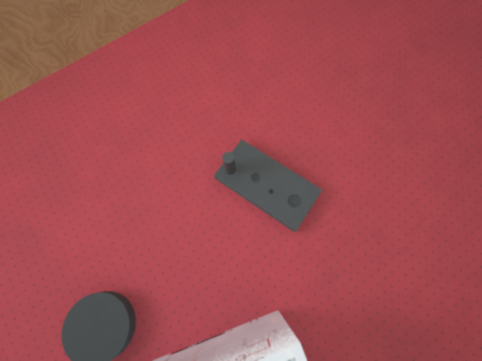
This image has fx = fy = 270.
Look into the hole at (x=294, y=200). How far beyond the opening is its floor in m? 0.004 m
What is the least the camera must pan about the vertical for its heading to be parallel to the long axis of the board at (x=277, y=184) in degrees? 50°
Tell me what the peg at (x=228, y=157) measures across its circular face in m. 0.011 m
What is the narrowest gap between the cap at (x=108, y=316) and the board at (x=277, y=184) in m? 0.144 m
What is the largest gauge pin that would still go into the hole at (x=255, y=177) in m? 0.010 m
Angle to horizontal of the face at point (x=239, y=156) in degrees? 0°
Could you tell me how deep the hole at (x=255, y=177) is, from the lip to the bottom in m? 0.003 m
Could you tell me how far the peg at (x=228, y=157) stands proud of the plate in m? 0.034 m
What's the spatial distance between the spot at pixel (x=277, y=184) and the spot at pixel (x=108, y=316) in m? 0.198 m
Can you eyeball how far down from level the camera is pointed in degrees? 73°
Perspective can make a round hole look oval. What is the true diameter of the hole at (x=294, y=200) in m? 0.014 m
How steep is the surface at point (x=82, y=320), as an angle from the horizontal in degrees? 0°
